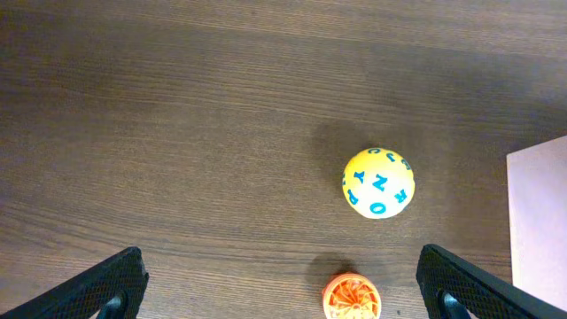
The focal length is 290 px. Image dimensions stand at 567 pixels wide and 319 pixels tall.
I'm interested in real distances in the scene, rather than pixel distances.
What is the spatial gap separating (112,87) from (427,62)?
37.4cm

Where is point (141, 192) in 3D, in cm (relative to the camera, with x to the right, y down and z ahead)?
(-15.3, 3.5, 30.6)

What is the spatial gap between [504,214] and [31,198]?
0.504 m

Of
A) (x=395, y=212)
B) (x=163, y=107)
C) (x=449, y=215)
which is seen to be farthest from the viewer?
(x=163, y=107)

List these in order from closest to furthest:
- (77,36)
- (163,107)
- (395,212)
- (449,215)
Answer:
(395,212), (449,215), (163,107), (77,36)

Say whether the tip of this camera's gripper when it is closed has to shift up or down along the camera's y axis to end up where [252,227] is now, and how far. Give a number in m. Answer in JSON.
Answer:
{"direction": "down", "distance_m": 0.036}

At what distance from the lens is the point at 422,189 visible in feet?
1.011

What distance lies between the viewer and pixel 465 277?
72mm

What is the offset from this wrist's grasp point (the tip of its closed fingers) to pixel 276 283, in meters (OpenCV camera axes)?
(-0.007, 0.089, 0.190)

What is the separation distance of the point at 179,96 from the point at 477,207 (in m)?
0.351

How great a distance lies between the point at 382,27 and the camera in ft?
1.163

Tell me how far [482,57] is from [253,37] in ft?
0.916

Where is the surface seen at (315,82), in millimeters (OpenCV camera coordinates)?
(36, -90, 337)

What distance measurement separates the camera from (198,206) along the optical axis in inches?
11.91

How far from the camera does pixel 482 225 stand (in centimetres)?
30.0

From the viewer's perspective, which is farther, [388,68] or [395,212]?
[388,68]

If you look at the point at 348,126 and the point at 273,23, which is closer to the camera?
the point at 348,126

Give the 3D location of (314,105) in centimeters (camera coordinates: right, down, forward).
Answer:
(3.4, -6.3, 33.0)

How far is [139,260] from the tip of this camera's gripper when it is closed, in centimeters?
4.6

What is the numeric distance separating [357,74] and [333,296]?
0.793ft

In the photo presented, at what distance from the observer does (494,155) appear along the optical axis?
1.041 ft

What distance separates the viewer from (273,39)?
1.147ft

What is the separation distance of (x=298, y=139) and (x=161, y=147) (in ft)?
0.496

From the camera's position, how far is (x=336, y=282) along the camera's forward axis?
10.44 inches

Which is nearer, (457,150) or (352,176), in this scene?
(352,176)

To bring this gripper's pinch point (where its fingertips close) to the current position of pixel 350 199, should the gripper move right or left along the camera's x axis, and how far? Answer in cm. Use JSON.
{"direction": "right", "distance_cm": 6.2}

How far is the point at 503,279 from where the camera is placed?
0.943ft
